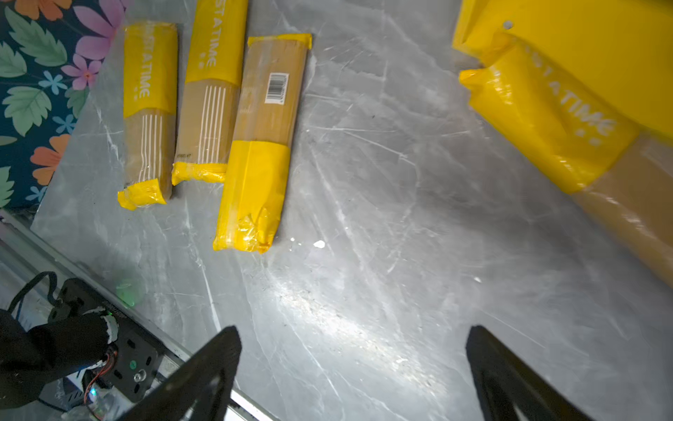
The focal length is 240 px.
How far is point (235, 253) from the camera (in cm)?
30.9
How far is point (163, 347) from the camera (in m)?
0.313
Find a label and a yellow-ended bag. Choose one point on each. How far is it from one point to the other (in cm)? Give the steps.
Label: at (218, 35), depth ≈ 31.8 cm
Yellow-ended bag: at (150, 38), depth ≈ 34.7 cm
Gap across the image ≈ 11.8 cm
Depth gap = 34.7 − 31.8 = 2.9 cm
Total distance = √(gap across the image² + depth gap²) = √(11.8² + 2.9²) = 12.2 cm
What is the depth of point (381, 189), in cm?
27.7
